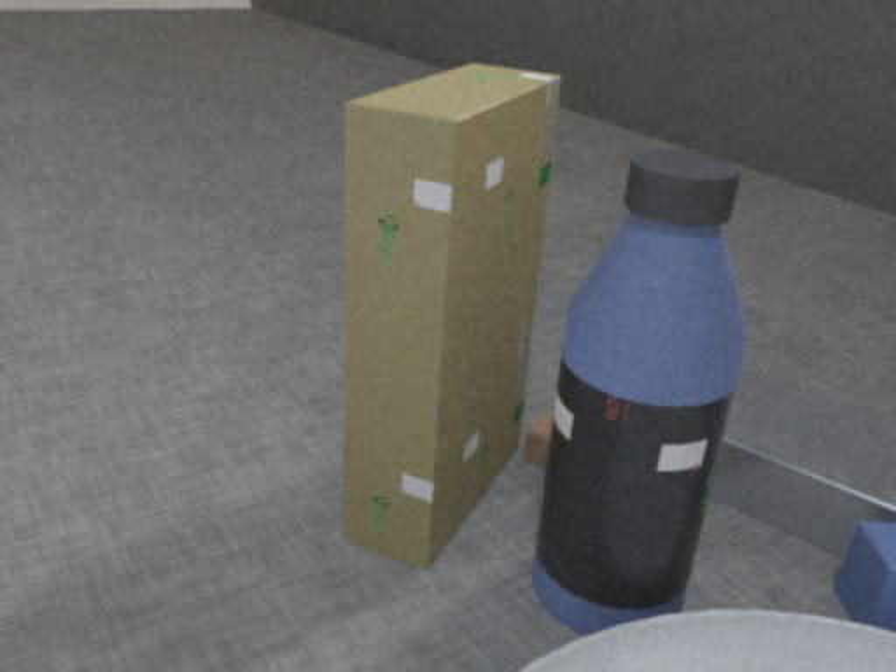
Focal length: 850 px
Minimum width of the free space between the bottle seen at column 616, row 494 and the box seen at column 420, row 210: 32 millimetres
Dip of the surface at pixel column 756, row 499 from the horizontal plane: 90 degrees
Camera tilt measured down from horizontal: 27 degrees
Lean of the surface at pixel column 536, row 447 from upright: 0 degrees
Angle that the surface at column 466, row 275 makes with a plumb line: 0 degrees
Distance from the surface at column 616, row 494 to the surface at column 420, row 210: 103 millimetres
